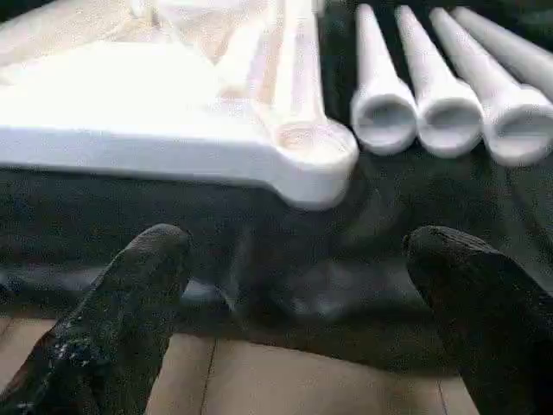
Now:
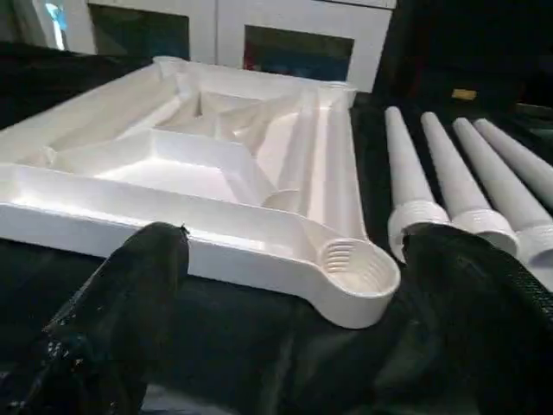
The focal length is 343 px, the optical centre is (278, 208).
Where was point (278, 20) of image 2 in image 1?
out of view
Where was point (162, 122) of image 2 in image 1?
[112, 36]
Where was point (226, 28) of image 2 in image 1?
out of view
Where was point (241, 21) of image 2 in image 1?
out of view
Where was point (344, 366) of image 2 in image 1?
[304, 237]
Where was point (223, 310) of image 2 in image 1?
[181, 200]
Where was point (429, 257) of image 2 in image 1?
on the gripper
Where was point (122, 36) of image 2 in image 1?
out of view
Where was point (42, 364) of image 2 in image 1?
on the gripper
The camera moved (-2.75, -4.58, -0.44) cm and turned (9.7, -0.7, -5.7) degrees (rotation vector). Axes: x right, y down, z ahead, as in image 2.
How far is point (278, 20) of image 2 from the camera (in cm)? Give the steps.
Same point in image 1: out of view, so can't triangulate
Depth by eye ≈ 79.2 cm
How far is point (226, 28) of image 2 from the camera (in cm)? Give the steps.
Same point in image 1: out of view, so can't triangulate
Depth by eye ≈ 82.4 cm
